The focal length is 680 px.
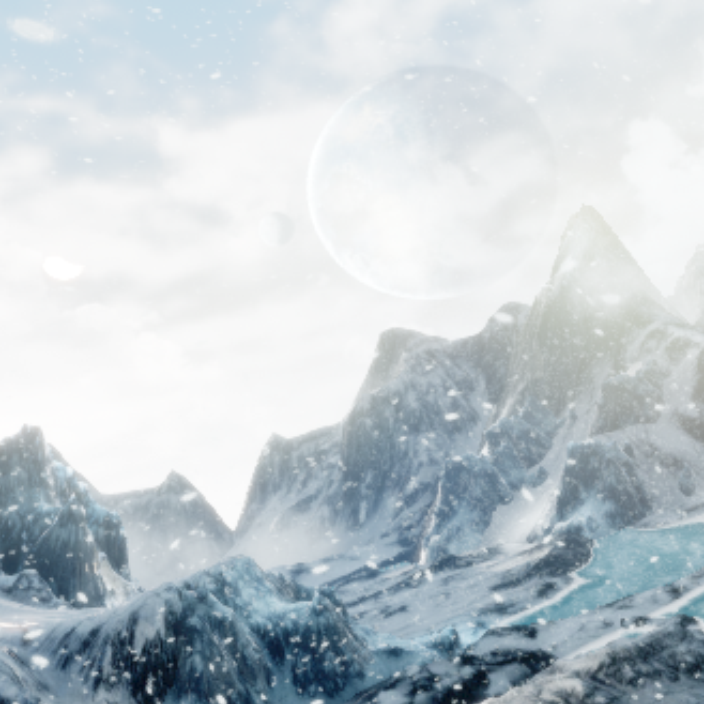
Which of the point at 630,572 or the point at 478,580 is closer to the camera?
the point at 630,572

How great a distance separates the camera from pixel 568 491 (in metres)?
49.8

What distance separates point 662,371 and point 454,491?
2135 centimetres

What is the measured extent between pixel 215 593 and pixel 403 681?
818 centimetres

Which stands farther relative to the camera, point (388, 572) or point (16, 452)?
point (388, 572)

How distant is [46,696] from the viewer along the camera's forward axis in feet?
74.8

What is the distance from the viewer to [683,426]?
170 ft

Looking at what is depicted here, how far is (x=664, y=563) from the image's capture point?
31.6 meters

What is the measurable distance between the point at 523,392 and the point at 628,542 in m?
34.2

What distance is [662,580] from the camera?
2835 cm

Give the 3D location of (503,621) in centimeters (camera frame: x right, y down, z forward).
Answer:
(661, 1085, 2976)

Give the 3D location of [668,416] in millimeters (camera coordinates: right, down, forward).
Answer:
(26010, 5349, 53576)

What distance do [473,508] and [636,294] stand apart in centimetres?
2993

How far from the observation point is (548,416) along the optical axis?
69.5m

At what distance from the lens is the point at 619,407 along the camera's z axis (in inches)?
2211

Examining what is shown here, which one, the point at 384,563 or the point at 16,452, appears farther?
the point at 384,563

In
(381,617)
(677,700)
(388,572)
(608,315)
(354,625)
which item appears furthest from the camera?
(608,315)

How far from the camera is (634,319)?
67.8m

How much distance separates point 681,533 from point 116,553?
31.4 meters

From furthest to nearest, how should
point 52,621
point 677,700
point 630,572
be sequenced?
1. point 630,572
2. point 52,621
3. point 677,700

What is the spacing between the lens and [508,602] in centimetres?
3188

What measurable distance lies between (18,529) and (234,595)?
16.8m

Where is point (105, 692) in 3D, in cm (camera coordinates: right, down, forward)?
(-644, 926, 2311)
